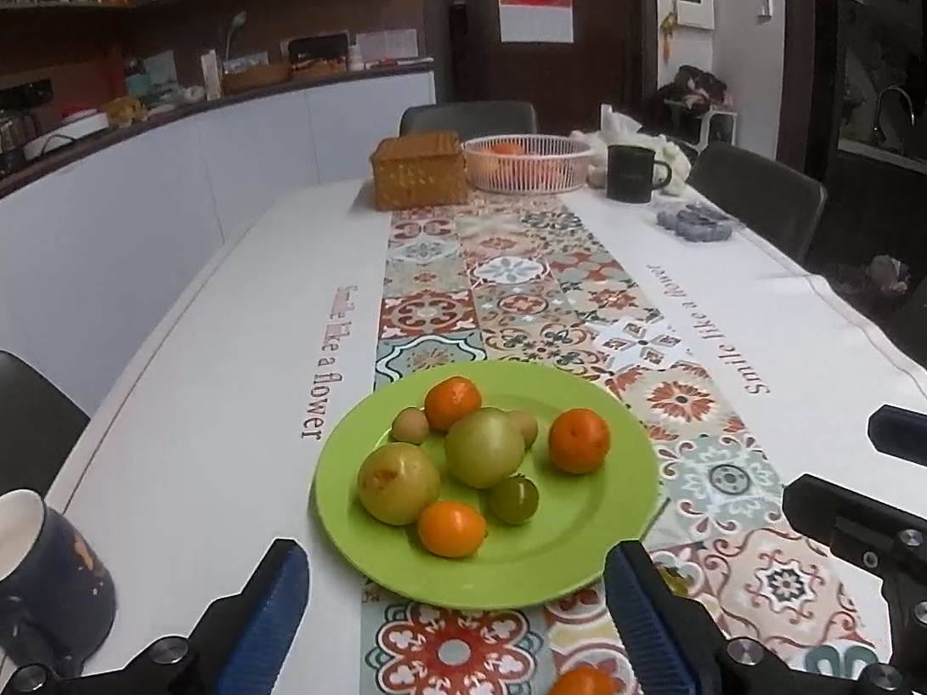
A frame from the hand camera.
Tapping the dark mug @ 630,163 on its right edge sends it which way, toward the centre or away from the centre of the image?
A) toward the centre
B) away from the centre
A
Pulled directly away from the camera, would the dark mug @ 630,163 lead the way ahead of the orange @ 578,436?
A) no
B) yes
B
